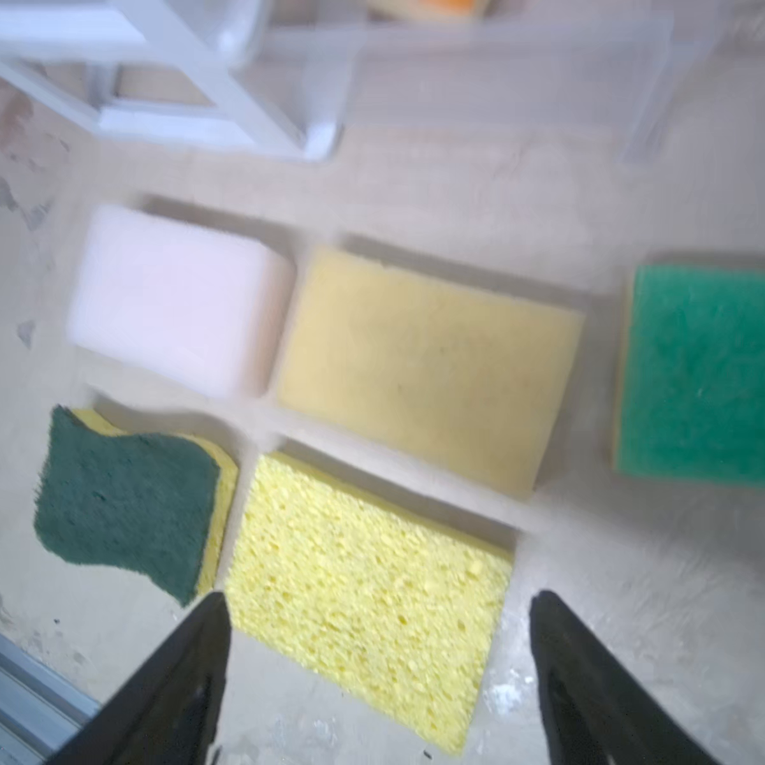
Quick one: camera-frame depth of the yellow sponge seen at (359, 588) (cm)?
About 19.1 cm
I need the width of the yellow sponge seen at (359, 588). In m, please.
About 0.077 m
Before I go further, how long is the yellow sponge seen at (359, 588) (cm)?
About 12.2 cm
